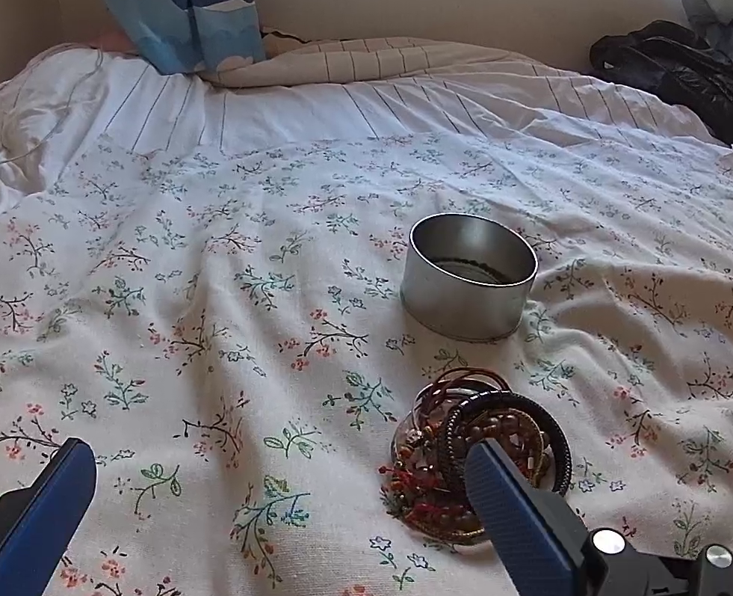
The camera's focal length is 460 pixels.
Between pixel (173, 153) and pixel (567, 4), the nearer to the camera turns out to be pixel (173, 153).
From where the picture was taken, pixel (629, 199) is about 487 mm away.
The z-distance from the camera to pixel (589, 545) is 70 mm.
